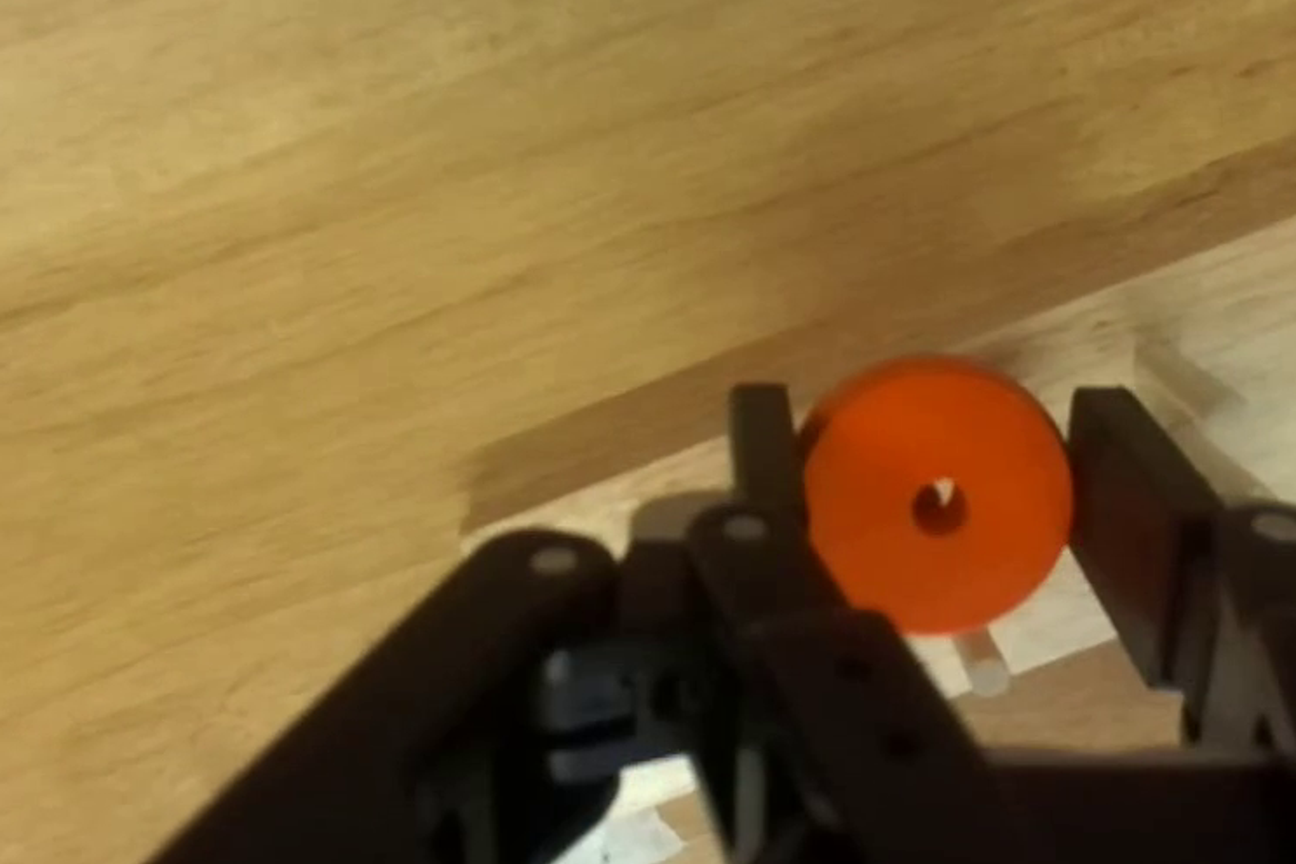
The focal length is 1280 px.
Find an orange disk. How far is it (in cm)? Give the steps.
Location: (938, 476)
Edge pixels: (938, 357), (938, 633)
Apparent span = 633 - 357 = 276 px
True span ~ 3.5 cm
Depth = focal length * true span / apparent span = 1280 * 3.5 / 276 = 16.2 cm
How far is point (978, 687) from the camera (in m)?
0.180
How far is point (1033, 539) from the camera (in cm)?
16.1
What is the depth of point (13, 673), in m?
0.211
